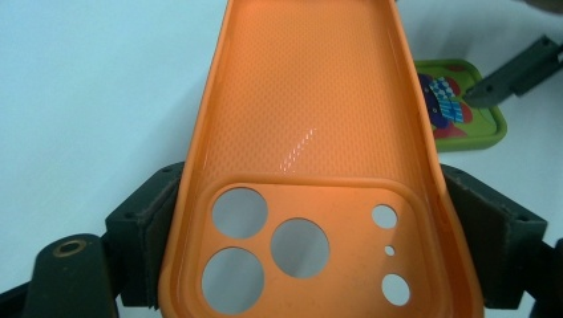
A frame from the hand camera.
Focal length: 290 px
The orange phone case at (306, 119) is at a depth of 10 cm.
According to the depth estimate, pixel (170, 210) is 7 cm from the camera.
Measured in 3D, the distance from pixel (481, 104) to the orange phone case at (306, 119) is 10 cm.
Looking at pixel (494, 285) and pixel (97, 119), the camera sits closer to pixel (494, 285).
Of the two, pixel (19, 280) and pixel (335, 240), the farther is pixel (19, 280).
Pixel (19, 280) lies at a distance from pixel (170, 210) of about 14 cm.
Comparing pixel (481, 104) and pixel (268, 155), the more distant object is pixel (481, 104).
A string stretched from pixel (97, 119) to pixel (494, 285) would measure 23 cm.
